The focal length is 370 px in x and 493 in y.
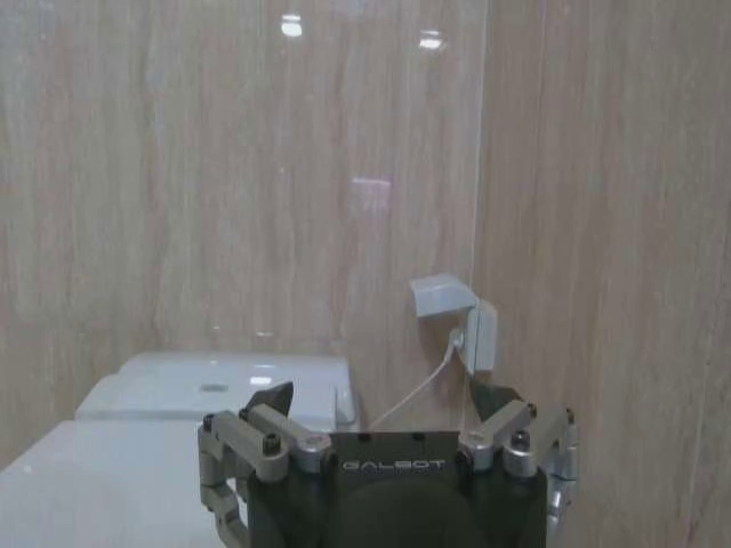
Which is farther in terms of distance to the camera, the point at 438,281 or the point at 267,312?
the point at 267,312

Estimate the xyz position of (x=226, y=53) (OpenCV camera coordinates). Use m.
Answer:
(-0.299, -0.358, 0.777)

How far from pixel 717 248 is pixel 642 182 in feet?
0.31

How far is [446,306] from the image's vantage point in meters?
0.67

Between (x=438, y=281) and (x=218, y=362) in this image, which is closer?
(x=218, y=362)

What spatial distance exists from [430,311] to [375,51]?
440 mm

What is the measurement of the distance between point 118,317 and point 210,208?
272mm

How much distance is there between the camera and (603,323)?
408mm

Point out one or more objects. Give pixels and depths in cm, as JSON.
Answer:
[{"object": "tank", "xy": [217, 383], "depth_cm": 57.4}]

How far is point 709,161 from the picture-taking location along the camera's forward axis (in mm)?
292

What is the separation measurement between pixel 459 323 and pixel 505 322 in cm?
8.8

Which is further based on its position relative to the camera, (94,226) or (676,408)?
(94,226)

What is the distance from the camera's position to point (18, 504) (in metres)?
0.42

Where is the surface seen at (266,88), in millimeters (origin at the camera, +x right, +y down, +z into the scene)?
(-211, -298, 768)

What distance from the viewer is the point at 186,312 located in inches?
31.19

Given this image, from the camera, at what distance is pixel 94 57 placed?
2.543ft

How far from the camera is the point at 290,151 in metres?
0.78

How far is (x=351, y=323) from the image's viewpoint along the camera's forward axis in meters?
0.81
